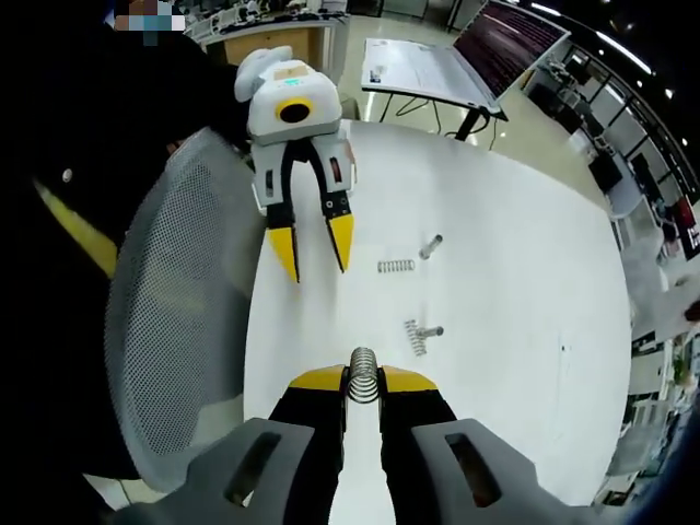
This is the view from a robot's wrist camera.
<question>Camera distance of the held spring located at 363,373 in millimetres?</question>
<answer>118</answer>
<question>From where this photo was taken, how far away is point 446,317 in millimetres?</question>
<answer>319</answer>
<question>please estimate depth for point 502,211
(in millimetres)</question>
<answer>404</answer>
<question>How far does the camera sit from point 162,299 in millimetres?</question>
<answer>185</answer>
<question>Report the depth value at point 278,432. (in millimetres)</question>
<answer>53</answer>
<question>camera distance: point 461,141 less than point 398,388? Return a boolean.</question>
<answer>false</answer>
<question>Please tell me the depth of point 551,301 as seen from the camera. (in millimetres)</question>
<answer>350</answer>
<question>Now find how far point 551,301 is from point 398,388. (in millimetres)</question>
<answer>464</answer>
